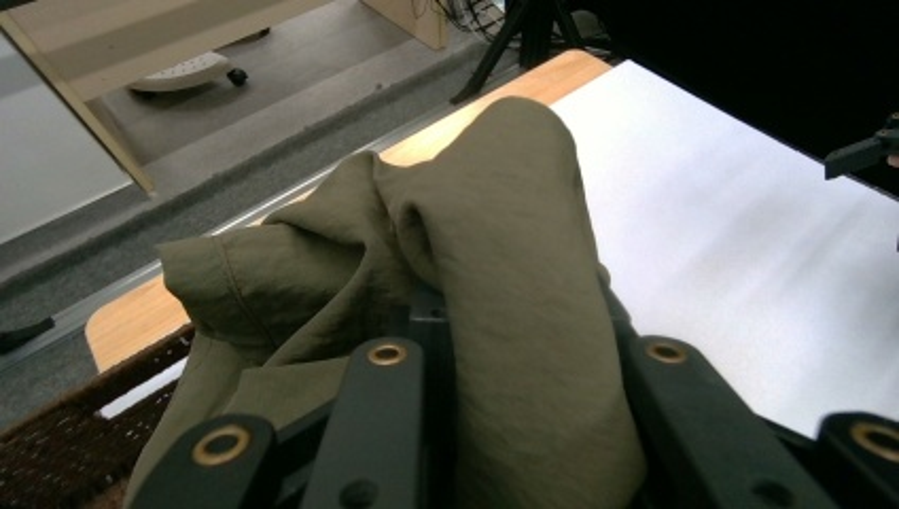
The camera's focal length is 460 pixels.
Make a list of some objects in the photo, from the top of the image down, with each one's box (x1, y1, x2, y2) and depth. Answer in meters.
- white office chair base: [129, 51, 248, 98], 1.613 m
- brown wicker basket: [0, 324, 193, 507], 0.338 m

